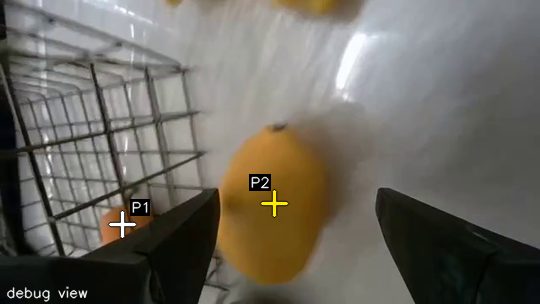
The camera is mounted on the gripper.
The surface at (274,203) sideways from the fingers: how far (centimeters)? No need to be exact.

1 centimeter to the left

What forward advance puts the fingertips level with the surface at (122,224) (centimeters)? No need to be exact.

5 centimeters

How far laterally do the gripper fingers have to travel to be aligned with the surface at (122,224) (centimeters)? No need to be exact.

11 centimeters to the left

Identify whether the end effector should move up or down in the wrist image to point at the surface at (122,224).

Down

